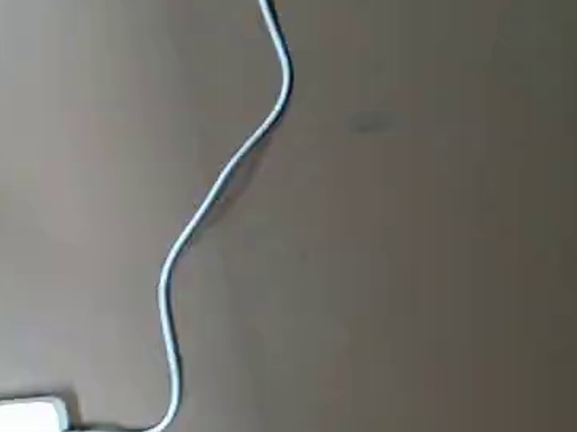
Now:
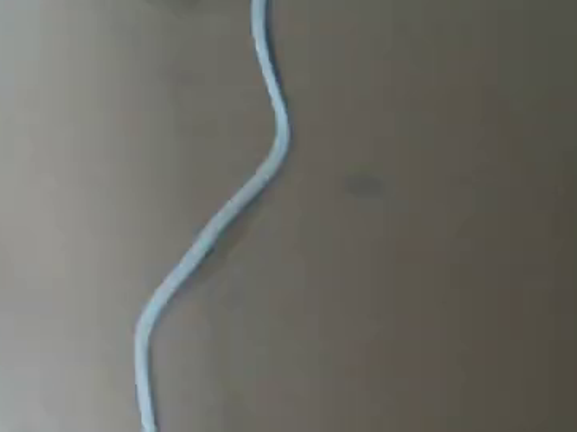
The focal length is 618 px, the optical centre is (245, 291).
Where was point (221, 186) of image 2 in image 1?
[229, 134]
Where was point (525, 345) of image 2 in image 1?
[538, 272]
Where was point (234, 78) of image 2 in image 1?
[236, 26]
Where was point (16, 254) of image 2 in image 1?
[41, 213]
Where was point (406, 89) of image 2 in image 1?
[406, 23]
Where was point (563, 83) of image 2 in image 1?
[569, 2]
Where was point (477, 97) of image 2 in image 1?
[480, 25]
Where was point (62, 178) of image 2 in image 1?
[79, 137]
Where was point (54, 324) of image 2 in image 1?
[81, 276]
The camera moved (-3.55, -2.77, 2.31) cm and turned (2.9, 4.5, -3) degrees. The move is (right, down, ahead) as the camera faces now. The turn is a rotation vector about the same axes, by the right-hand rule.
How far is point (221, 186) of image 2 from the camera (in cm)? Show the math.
Match in image 1: (229, 134)
Lens distortion: small
Without the rotation = (229, 134) rotated by (-2.9, -4.5, 3) degrees = (188, 164)
Disparity in x = 188 - 221 = -33 px
Pixels from centre = 188 - 245 = -57 px
Depth = (focal length * move right - pixels from centre * move ahead) / disparity = (618 * (-3.55) - (-57) * 2.31) / (-33) = (-2193.9 - (-131.67)) / (-33) = -2062.23 / (-33) = 62.5 cm
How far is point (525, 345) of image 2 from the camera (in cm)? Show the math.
Match in image 1: (538, 272)
Lens distortion: small
Without the rotation = (538, 272) rotated by (-2.9, -4.5, 3) degrees = (480, 317)
Disparity in x = 480 - 525 = -45 px
Pixels from centre = 480 - 245 = 235 px
Depth = (focal length * move right - pixels from centre * move ahead) / disparity = (618 * (-3.55) - 235 * 2.31) / (-45) = (-2193.9 - 542.85) / (-45) = -2736.75 / (-45) = 60.8 cm
